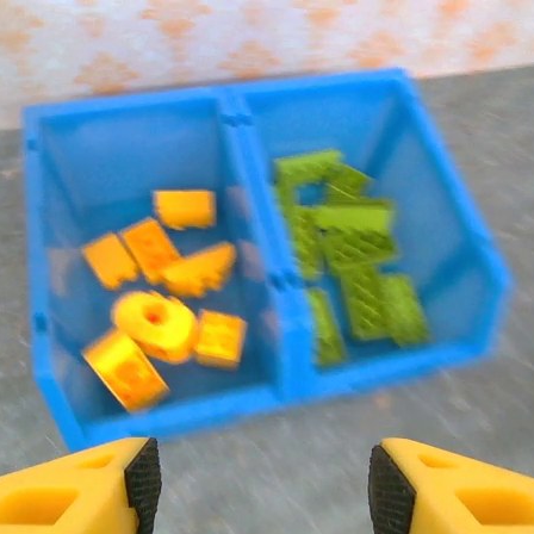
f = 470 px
### Moving right, would the green bricks be retreating from the gripper? Answer yes or no.
Yes

### Compared with the green bricks, which side is the container @ (180, 411) on in the image, left or right?
left

### Name the horizontal side of the orange gear, as seen in the picture, where the gripper is.
right

### In the camera image, is the green bricks up or down from the container @ (180, 411)?
up

### In the image, is the orange gear down or up with respect to the container @ (180, 411)?
up

